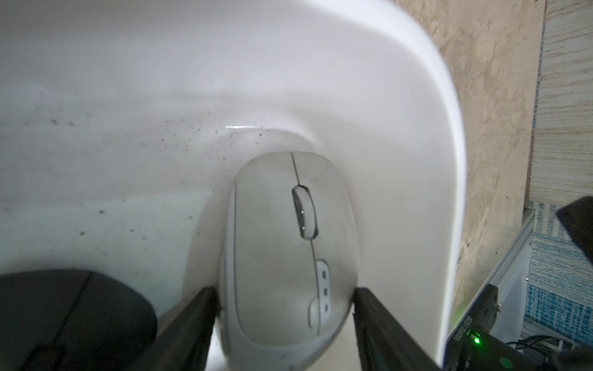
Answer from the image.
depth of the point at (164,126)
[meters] Approx. 0.073 m
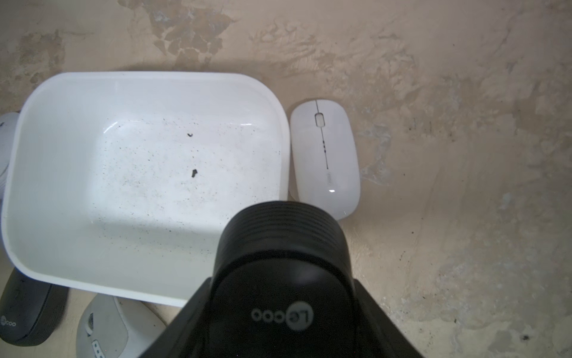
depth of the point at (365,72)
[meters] Approx. 0.210 m
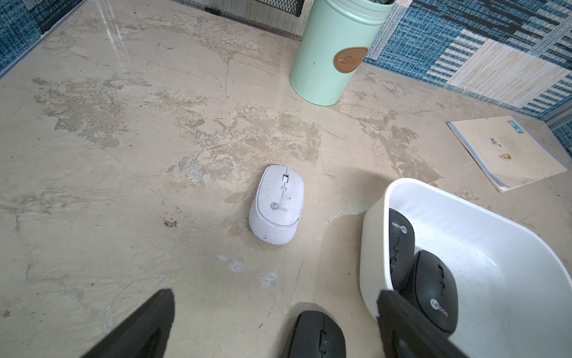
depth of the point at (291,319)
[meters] Approx. 0.219 m
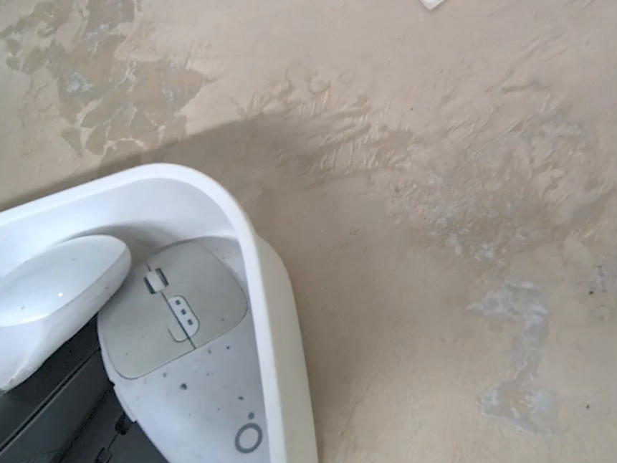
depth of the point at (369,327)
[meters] Approx. 0.220 m
